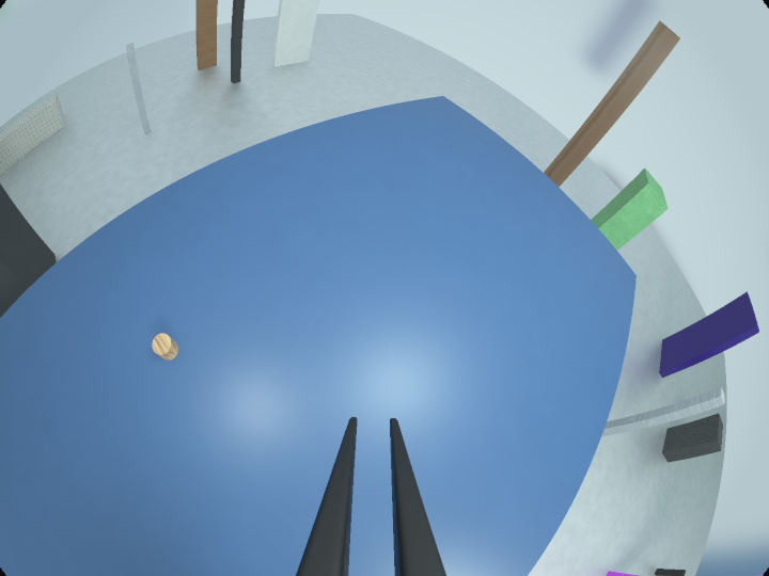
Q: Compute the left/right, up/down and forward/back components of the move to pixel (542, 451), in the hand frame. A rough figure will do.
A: 25 centimeters right; 28 centimeters down; 17 centimeters forward
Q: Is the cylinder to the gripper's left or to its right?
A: left
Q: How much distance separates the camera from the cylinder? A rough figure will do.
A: around 27 centimeters
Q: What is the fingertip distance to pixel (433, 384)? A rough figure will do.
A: around 29 centimeters
